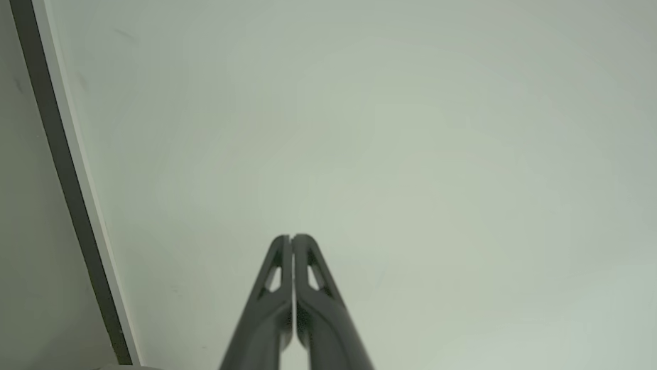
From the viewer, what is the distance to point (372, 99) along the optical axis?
26.04 inches

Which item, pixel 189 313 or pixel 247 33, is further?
pixel 189 313

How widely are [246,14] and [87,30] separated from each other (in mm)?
280

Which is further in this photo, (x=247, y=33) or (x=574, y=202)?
(x=574, y=202)

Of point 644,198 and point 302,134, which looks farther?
point 644,198

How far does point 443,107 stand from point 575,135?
265 mm

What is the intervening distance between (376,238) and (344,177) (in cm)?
16.3

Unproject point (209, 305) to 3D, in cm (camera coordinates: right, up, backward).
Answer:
(-29.4, -29.9, -81.3)

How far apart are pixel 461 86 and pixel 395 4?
0.185 meters

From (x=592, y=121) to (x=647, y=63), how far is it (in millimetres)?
123

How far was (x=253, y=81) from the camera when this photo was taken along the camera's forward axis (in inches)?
24.79

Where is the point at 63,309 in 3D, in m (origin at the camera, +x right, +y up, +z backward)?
(-0.573, -0.269, -0.658)

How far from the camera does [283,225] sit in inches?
29.29

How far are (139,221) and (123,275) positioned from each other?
169 mm

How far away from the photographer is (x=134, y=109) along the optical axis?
62.7cm

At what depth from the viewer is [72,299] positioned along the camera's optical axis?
69.2cm

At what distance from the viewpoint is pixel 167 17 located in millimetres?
578

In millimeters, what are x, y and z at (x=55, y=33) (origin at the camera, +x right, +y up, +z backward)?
(-475, 268, -565)

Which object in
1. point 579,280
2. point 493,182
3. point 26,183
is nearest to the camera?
point 26,183

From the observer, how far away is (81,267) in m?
0.725

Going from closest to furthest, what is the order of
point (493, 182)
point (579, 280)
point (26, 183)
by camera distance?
point (26, 183)
point (493, 182)
point (579, 280)

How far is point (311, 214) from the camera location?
0.740m

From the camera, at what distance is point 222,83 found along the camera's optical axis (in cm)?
62.6
